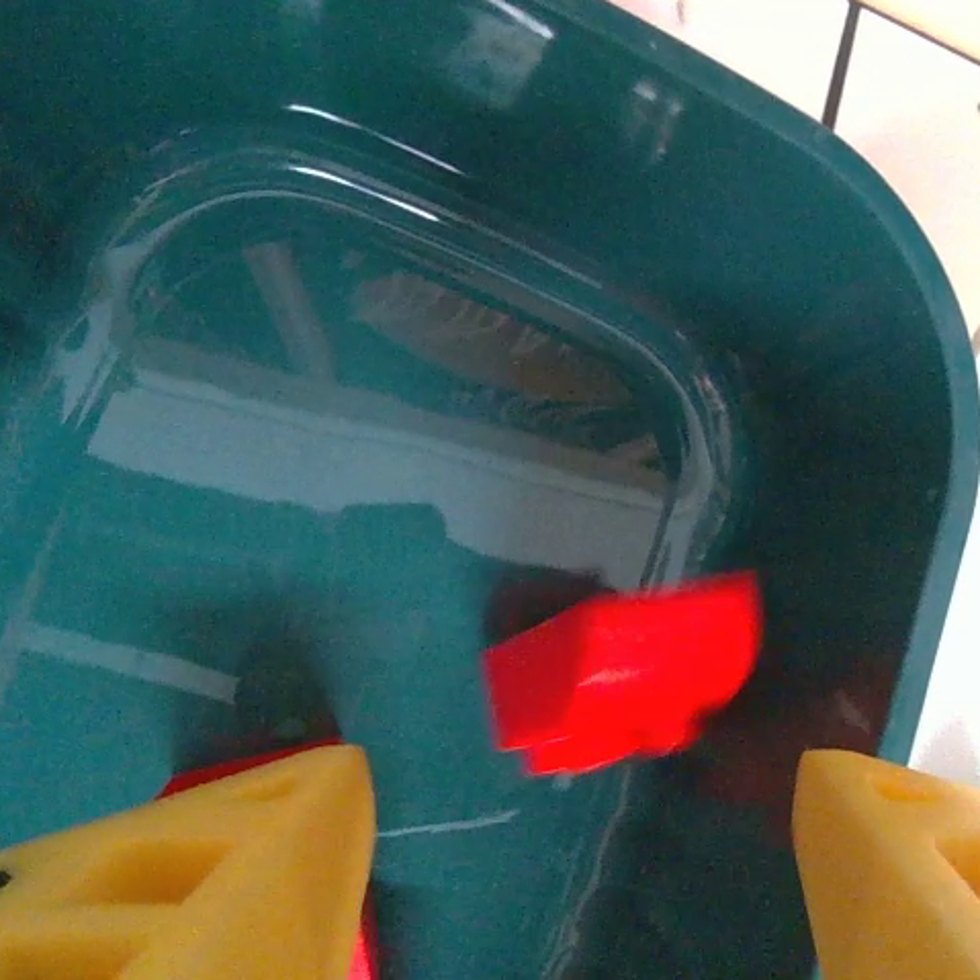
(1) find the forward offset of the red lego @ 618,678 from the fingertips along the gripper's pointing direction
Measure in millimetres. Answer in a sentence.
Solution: The approach depth from the fingertips to the red lego @ 618,678 is about 33 millimetres.
